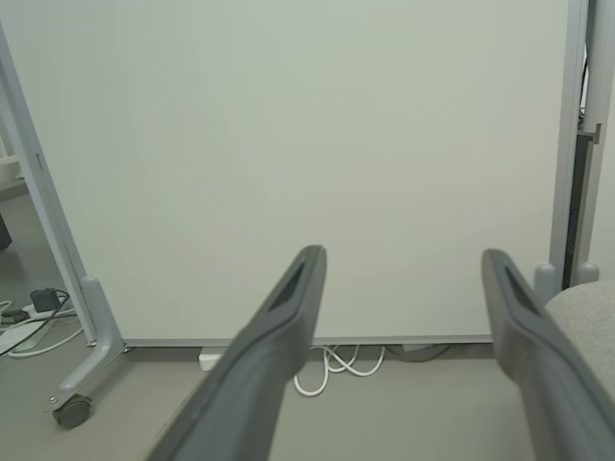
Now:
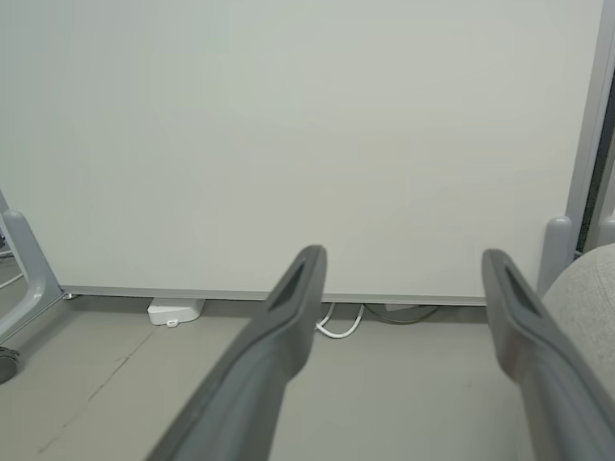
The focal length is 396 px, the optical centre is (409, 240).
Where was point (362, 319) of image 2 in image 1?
[383, 359]
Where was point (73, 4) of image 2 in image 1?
[157, 117]
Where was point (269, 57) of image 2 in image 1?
[309, 151]
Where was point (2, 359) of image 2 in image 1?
[79, 404]
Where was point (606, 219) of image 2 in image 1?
[583, 265]
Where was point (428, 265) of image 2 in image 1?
[439, 309]
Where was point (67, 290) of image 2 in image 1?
[128, 343]
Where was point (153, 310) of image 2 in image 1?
[203, 357]
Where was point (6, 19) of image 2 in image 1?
[101, 127]
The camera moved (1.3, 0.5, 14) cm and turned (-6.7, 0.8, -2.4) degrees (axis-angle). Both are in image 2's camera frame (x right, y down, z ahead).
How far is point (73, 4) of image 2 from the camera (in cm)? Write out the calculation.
Match in image 1: (157, 117)
Lens distortion: too large to triangulate
Depth by eye ≈ 50.9 cm
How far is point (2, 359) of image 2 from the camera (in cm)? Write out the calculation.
Match in image 1: (79, 404)
Lens distortion: too large to triangulate
Depth by eye ≈ 63.7 cm
